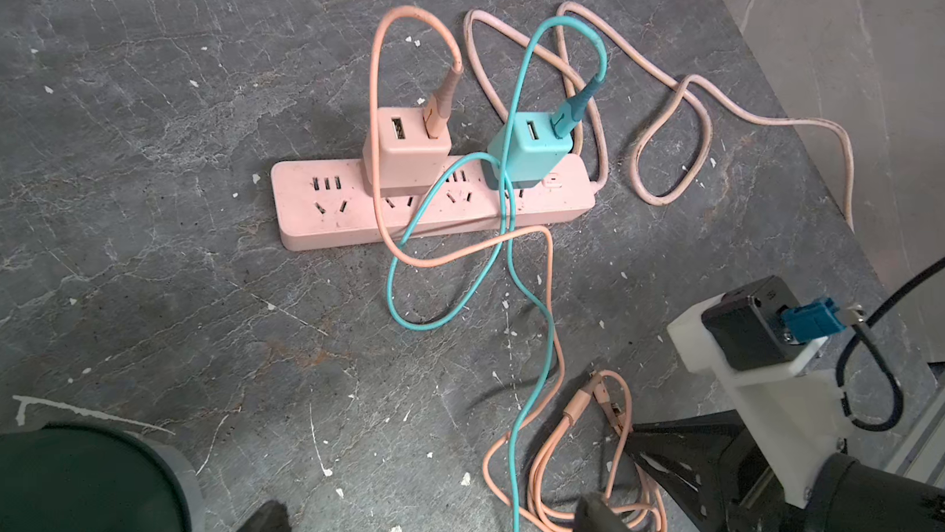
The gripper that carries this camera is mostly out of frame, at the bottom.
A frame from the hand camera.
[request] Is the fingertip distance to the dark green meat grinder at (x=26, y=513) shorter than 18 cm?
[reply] Yes
